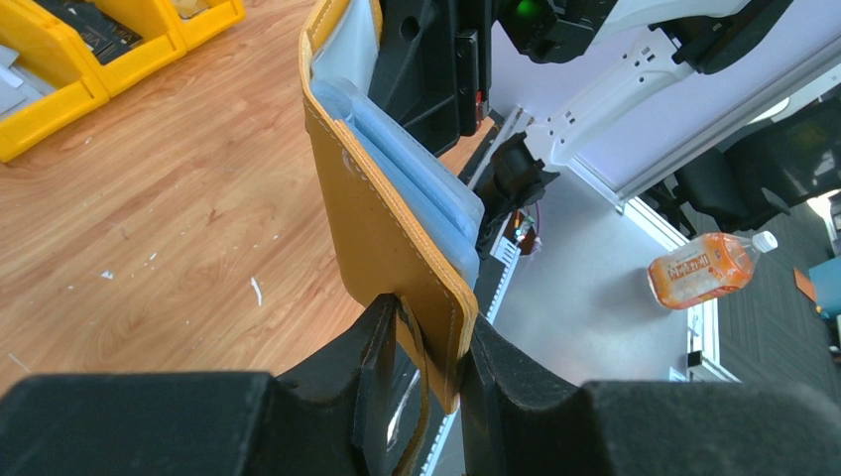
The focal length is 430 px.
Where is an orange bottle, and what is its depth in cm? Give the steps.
Pixel: (705, 270)
Edge pixels: (703, 235), (724, 294)
Apparent span = √((724 - 703)² + (294 - 235)²) = 63 px
Real span ≈ 10.4 cm
Distance from the camera = focal length · real span / apparent span = 430 · 10.4 / 63 = 71.0 cm
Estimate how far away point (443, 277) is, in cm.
10.5
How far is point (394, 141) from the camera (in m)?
0.120
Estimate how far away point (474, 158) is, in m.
0.748
